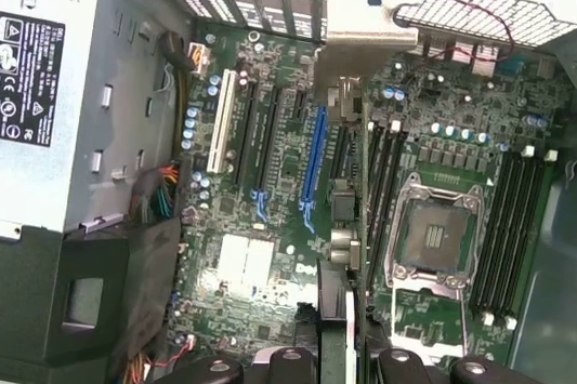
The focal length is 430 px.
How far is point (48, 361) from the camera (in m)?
0.228
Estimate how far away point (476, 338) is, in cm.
38.0
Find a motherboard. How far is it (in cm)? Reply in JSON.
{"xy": [461, 130], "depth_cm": 36.2}
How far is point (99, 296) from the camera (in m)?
0.246
